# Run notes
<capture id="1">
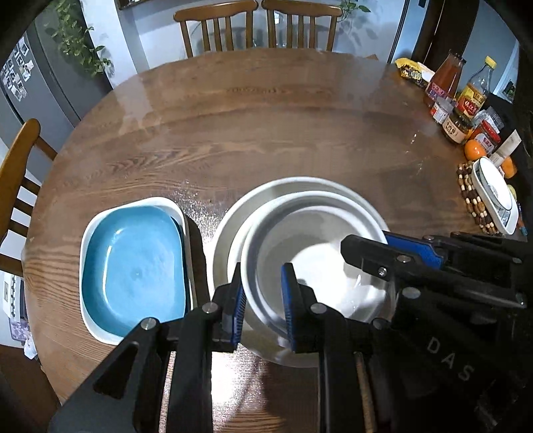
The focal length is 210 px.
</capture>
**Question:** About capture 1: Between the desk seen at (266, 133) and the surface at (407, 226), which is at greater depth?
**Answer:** The desk seen at (266, 133).

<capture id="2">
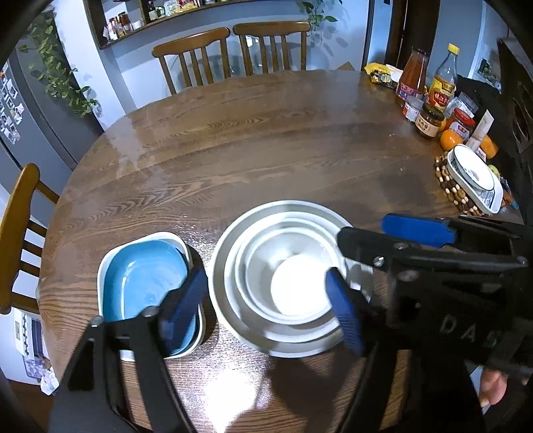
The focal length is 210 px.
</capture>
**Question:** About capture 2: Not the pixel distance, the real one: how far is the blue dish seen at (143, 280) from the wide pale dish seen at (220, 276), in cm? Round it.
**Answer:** About 12 centimeters.

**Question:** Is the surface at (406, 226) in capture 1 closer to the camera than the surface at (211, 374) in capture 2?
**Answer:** No.

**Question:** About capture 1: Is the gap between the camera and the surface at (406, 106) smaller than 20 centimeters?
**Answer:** No.

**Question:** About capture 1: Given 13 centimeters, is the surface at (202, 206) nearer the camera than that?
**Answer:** No.

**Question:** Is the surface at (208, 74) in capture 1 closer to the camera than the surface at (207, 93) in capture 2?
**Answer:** Yes.

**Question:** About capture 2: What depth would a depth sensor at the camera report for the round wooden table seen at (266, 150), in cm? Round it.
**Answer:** About 32 centimeters.

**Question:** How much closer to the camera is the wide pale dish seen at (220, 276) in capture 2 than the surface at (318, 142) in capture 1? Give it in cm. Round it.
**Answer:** 9 centimeters.

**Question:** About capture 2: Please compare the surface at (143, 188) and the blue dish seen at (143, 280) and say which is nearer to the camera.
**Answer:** The blue dish seen at (143, 280).

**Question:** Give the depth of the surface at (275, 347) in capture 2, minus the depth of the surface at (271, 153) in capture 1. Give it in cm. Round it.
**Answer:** -11 centimeters.

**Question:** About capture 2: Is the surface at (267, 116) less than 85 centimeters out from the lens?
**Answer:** Yes.

